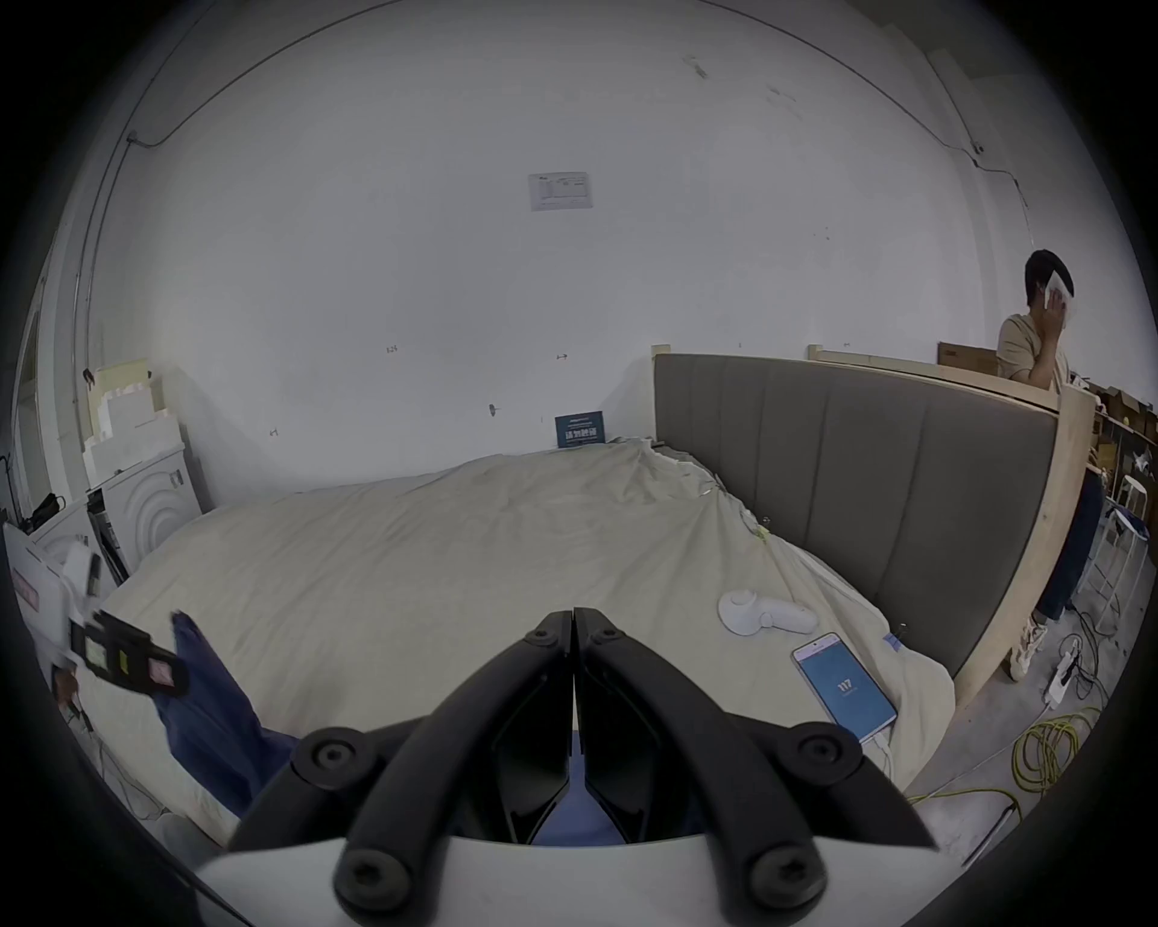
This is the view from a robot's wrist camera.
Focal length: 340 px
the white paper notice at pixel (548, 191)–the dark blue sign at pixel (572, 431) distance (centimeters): 89.8
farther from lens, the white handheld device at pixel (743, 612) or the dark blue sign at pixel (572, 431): dark blue sign
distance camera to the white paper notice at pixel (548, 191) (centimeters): 96.6
